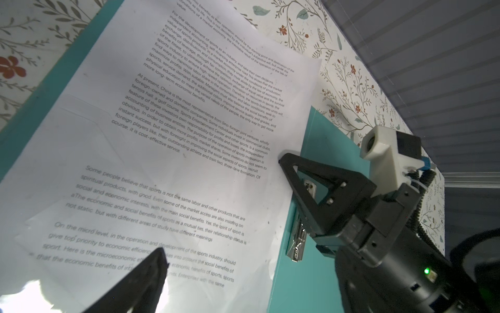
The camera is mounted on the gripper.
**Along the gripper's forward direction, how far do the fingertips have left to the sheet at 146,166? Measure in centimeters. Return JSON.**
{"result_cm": 7.0}

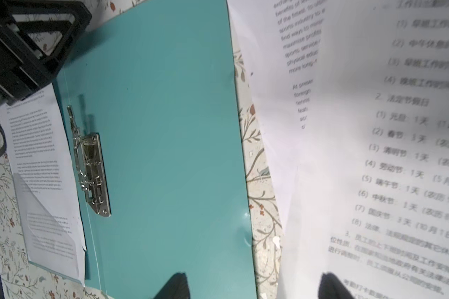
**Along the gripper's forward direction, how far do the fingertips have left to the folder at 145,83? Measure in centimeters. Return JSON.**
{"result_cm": 18.2}

